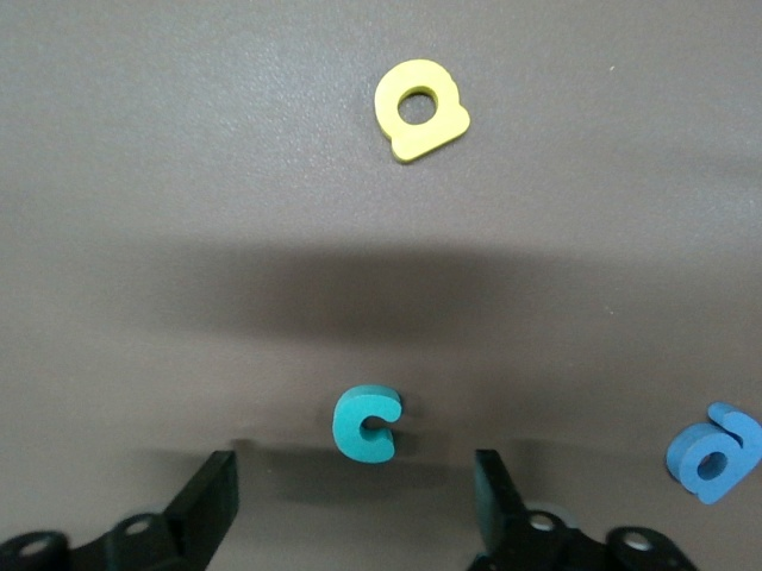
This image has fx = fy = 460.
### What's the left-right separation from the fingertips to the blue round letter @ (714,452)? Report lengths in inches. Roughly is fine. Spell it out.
right by five inches

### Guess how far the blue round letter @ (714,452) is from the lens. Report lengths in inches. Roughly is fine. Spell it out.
six inches

